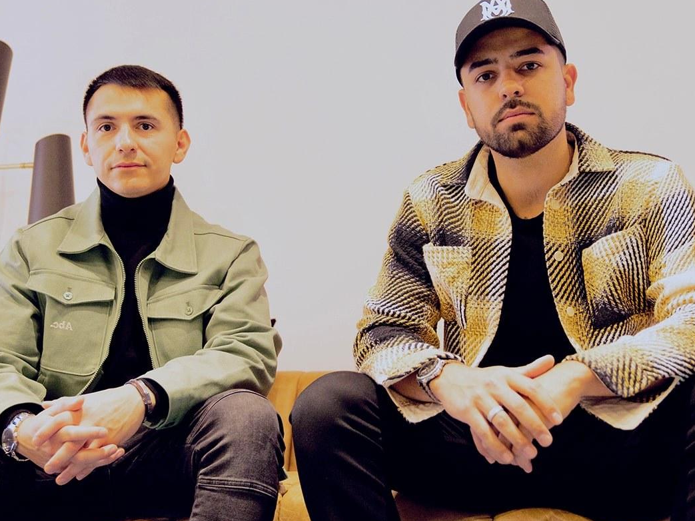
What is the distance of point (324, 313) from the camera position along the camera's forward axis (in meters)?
2.63

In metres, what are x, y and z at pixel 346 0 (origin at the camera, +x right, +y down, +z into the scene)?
(0.00, -0.86, 2.76)

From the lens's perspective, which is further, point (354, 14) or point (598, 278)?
point (354, 14)

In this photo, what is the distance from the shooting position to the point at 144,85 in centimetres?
194

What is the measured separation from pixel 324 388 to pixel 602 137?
1487 mm

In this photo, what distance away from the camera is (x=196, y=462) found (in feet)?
4.92

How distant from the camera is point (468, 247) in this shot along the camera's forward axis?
166cm

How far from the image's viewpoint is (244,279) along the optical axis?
186 cm

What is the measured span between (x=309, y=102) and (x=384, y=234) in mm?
509

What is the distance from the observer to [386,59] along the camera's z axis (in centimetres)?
270

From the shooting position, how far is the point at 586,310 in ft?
5.12

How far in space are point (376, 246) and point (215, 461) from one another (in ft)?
4.24

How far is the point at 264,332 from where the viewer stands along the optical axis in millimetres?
1783

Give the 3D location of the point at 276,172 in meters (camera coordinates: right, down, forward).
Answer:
(-0.23, -0.29, 2.72)

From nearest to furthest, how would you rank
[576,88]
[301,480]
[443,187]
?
1. [301,480]
2. [443,187]
3. [576,88]

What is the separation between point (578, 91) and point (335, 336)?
3.49 ft

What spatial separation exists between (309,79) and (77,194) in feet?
2.91

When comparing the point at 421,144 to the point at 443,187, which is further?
the point at 421,144

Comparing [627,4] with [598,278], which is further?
[627,4]

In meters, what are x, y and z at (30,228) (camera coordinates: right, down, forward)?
(-0.72, -0.07, 1.92)

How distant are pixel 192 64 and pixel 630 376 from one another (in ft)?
6.63

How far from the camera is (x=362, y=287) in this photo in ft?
8.58

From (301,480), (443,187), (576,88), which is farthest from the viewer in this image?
(576,88)
